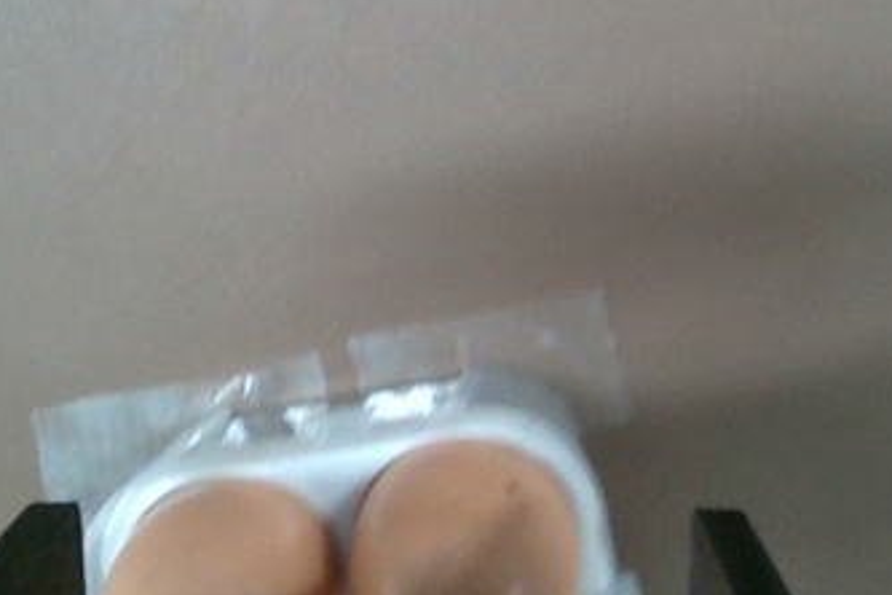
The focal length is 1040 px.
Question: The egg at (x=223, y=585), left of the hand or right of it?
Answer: Left.

